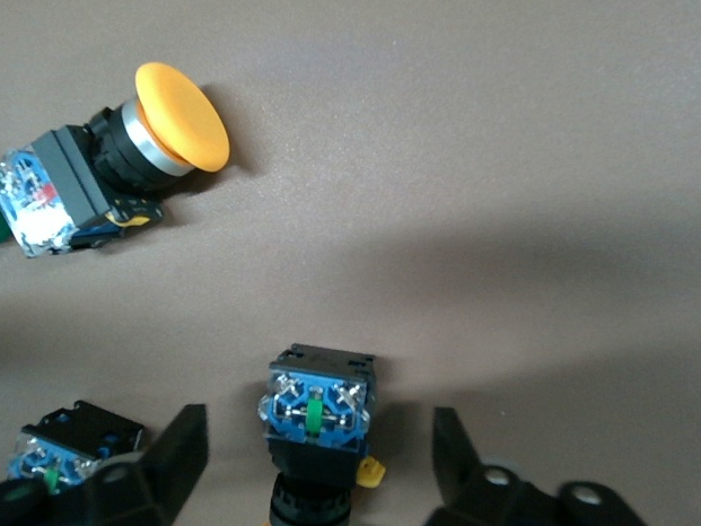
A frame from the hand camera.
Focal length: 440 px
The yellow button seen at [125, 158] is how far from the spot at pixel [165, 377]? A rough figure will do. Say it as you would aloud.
nine centimetres

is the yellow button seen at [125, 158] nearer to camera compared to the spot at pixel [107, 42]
yep

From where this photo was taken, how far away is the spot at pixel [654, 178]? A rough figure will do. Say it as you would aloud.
fourteen centimetres

